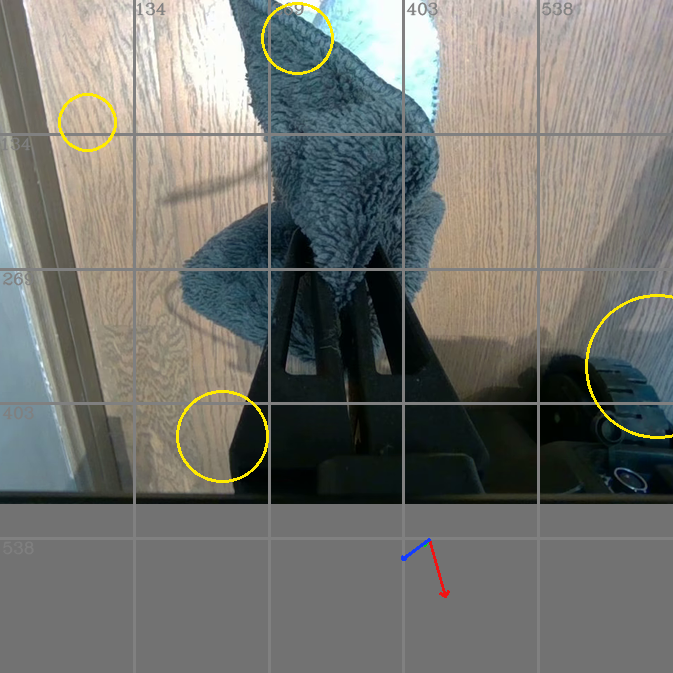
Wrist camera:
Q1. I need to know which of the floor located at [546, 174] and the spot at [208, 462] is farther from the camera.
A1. The spot at [208, 462].

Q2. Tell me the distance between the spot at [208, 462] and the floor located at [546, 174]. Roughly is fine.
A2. About 55 centimeters.

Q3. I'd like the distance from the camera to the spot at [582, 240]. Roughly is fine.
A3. About 52 centimeters.

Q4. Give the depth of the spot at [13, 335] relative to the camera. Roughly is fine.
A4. About 41 centimeters.

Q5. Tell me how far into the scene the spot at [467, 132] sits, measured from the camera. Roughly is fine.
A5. About 46 centimeters.

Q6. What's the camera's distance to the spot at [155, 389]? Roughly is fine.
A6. About 56 centimeters.

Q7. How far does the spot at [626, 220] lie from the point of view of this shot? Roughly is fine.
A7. About 51 centimeters.

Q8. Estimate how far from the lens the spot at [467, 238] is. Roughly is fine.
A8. About 51 centimeters.

